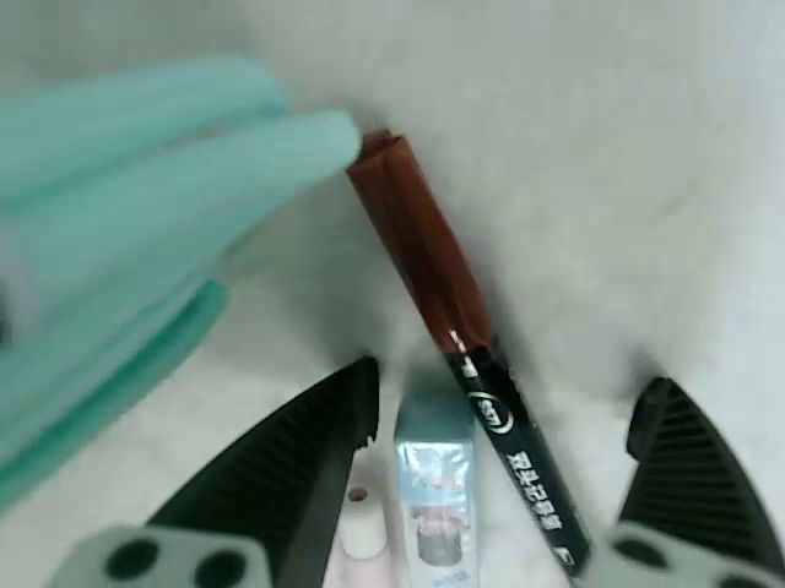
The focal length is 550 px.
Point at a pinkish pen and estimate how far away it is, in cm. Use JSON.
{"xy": [362, 528], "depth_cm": 14.6}
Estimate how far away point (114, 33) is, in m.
0.098
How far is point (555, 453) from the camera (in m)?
0.135
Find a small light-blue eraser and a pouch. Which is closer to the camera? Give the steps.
Small light-blue eraser: at (432, 471), depth ≈ 12.5 cm
Pouch: at (136, 184), depth ≈ 10.5 cm
Comparison: 10.5 < 12.5
Closer: pouch
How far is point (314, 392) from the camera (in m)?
0.112
